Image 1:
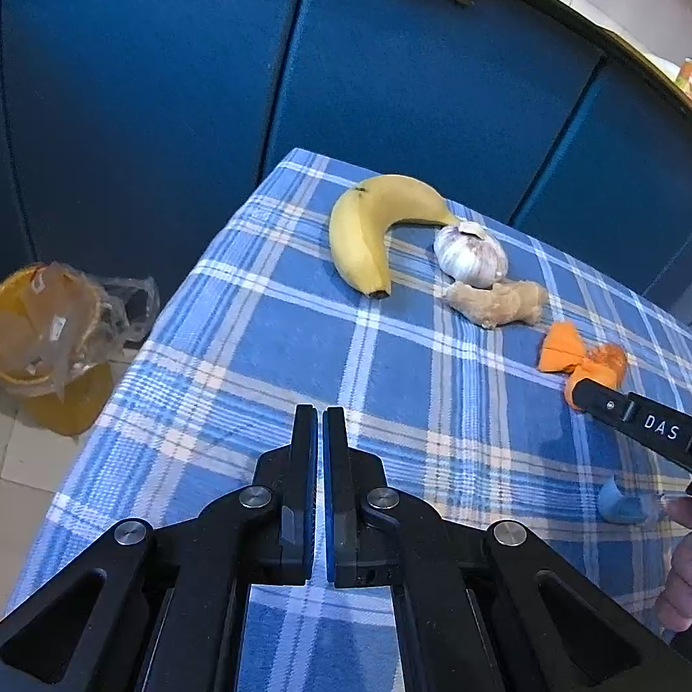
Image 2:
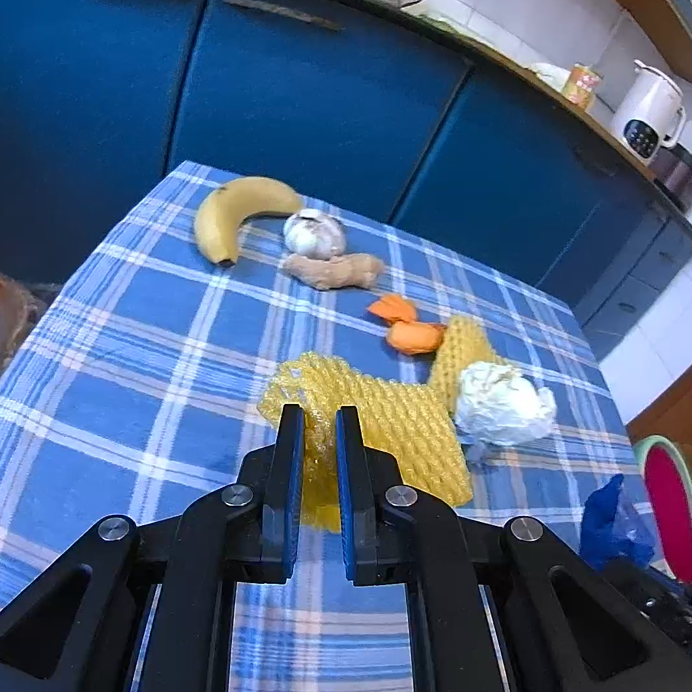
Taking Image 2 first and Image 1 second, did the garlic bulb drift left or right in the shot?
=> right
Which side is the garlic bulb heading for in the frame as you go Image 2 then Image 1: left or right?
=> right
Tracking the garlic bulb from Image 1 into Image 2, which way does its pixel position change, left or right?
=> left
